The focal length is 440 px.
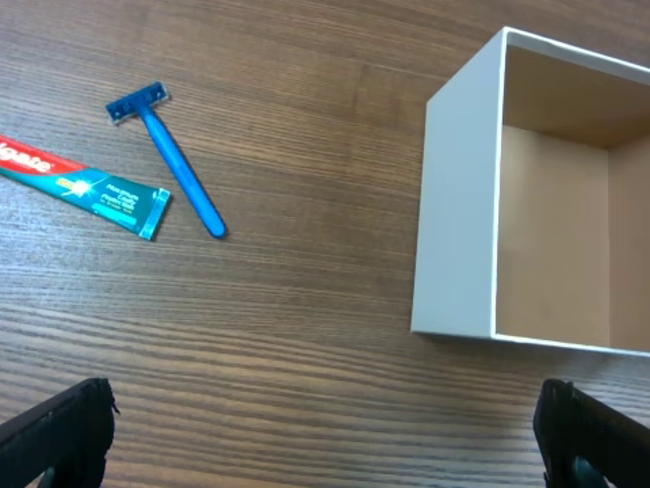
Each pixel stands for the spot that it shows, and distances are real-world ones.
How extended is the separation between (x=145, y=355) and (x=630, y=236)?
385mm

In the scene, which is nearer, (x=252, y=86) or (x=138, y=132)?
(x=138, y=132)

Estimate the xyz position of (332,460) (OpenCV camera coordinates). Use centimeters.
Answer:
(0.5, 14.6, 29.6)

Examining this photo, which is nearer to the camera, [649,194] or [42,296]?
[42,296]

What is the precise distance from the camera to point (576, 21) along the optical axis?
414 millimetres

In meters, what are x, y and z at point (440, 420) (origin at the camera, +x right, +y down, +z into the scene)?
(0.084, 0.129, 0.318)

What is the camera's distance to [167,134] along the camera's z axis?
0.954ft

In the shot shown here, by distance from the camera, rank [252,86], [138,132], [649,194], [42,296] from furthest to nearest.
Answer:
[649,194] → [252,86] → [138,132] → [42,296]

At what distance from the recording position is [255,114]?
32.4 cm

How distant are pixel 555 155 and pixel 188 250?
315mm

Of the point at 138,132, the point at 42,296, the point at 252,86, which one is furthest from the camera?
the point at 252,86

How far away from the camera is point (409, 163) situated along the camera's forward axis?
0.346 meters

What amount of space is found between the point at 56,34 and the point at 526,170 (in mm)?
371

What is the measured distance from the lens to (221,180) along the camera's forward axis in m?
0.309

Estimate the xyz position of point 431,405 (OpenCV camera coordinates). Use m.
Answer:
(0.077, 0.118, 0.319)

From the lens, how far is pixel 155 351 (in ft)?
0.923

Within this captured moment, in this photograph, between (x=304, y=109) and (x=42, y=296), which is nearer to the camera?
(x=42, y=296)

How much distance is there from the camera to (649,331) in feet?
1.088

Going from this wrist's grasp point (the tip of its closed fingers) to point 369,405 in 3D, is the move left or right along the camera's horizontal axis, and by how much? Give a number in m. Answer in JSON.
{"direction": "right", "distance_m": 0.031}

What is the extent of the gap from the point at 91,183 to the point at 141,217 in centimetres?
3.6

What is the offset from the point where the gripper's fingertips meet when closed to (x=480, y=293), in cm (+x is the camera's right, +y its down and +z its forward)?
(8.6, -0.7, 14.5)

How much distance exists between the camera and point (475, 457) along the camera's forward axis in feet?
1.050

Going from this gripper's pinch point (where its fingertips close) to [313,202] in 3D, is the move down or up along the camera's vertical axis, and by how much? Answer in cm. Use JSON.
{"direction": "up", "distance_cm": 6.4}

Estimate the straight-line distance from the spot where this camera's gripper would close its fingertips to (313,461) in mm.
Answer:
228

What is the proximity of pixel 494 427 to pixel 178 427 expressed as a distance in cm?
22.7

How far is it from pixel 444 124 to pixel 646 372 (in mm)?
274

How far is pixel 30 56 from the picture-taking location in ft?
0.962
